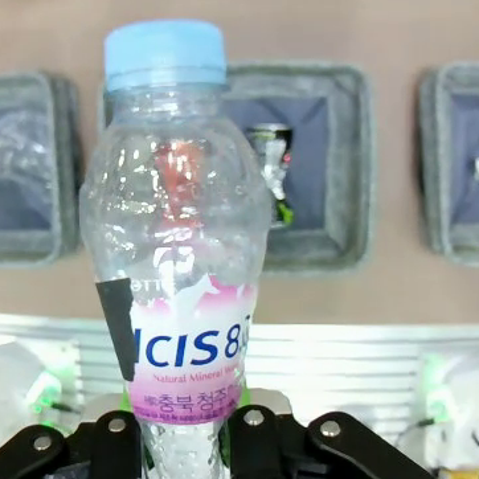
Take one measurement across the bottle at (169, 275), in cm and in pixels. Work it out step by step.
Actual size ≈ 3.4 cm
Endpoints: (97, 275), (258, 275)
Size in pixels = 258 − 97 = 161 px
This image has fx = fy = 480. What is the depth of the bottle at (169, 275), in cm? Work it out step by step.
Depth = focal length × actual size / size in pixels = 480 × 3.4 / 161 = 10.1 cm
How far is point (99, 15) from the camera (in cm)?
54.6
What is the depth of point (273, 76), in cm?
52.2
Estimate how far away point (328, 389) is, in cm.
75.6
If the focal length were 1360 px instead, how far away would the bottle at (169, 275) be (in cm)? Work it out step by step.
Depth = focal length × actual size / size in pixels = 1360 × 3.4 / 161 = 28.7 cm
